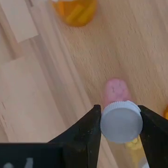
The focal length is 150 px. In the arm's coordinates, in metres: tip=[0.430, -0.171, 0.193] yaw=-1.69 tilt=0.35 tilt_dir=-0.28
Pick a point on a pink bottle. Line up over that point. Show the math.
Pink bottle: pixel (114, 90)
Spot straight below the gripper: (121, 110)
Gap right in the picture ≈ -0.001 m
Gap up in the picture ≈ 0.013 m
Picture right, in the arm's axes = (cos(yaw), sin(yaw)) = (cos(-1.69), sin(-1.69)) = (-0.119, -0.993)
Picture up, in the arm's axes = (-sin(yaw), cos(yaw)) = (0.993, -0.119)
Move = gap right * picture right + gap up * picture up = -0.001 * (-0.119, -0.993) + 0.013 * (0.993, -0.119) = (0.013, -0.001) m
Goal = tip + move = (0.430, -0.171) + (0.013, -0.001) = (0.443, -0.172) m
Length of the move = sqrt(0.013^2 + (-0.001)^2) = 0.013 m
Lined up to begin with (within 0.02 m)? 0.013 < 0.02, so yes
